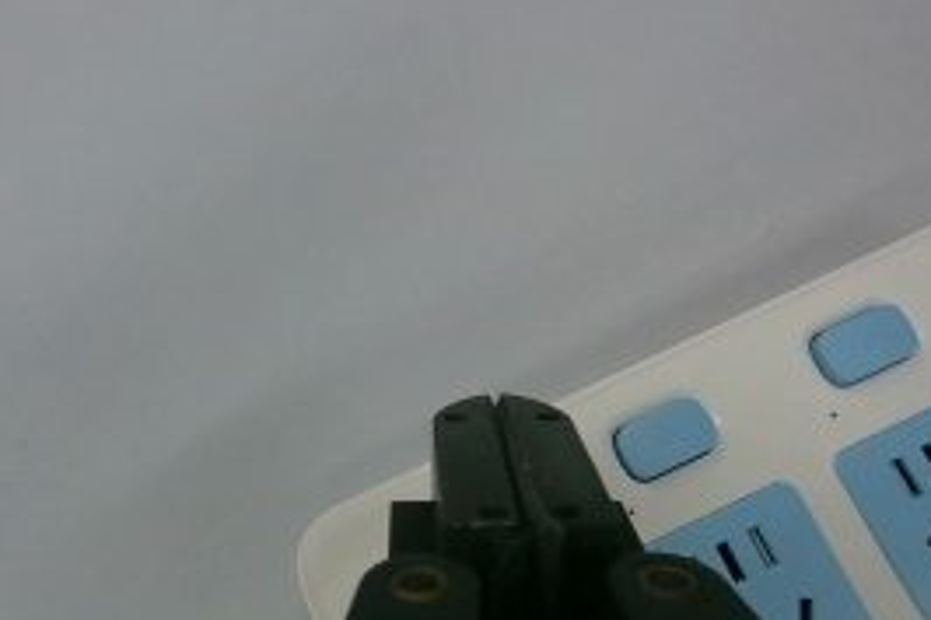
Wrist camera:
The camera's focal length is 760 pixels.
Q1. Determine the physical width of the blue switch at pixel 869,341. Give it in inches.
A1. about 0.5 inches

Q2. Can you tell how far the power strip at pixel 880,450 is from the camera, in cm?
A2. about 14.0 centimeters

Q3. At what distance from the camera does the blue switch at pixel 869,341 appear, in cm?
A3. about 14.3 centimeters

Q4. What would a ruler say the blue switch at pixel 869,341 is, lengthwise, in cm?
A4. about 2.0 centimeters

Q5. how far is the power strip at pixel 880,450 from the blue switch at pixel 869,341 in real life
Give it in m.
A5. about 0.021 meters

